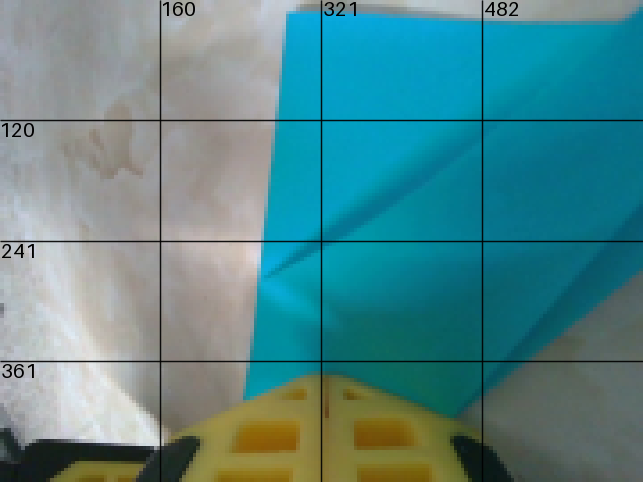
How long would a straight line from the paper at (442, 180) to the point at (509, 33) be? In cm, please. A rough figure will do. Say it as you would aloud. Two centimetres
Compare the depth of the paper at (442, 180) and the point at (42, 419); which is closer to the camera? The paper at (442, 180)
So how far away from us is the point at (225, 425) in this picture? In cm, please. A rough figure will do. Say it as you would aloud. Seven centimetres
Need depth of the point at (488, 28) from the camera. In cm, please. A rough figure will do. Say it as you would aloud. Six centimetres
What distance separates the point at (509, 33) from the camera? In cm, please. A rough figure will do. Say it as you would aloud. Six centimetres
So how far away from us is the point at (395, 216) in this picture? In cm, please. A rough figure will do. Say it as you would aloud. Seven centimetres
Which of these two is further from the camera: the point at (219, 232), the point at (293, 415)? The point at (219, 232)
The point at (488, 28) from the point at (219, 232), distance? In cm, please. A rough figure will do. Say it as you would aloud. Eight centimetres
